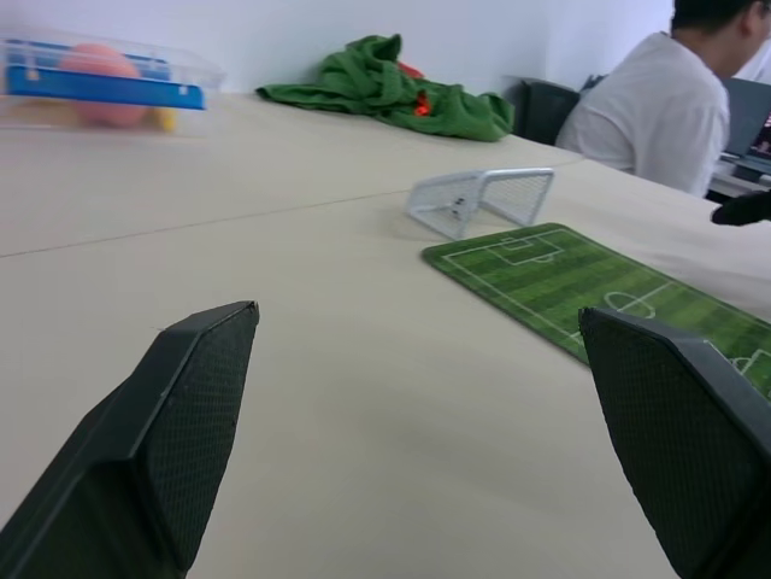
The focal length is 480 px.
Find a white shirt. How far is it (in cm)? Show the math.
Position in the image: (654, 121)
Opposite edges: (599, 84), (726, 139)
Span in pixels = sqrt((726 - 599)^2 + (139 - 84)^2) = 138 px
Real span ≈ 31.5 cm
Distance = focal length * real span / span in pixels = 480 * 31.5 / 138 = 109.6 cm
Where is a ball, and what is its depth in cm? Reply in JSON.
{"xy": [92, 59], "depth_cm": 41.5}
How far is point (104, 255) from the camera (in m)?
0.259
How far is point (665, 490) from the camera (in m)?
0.070
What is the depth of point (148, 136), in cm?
46.8
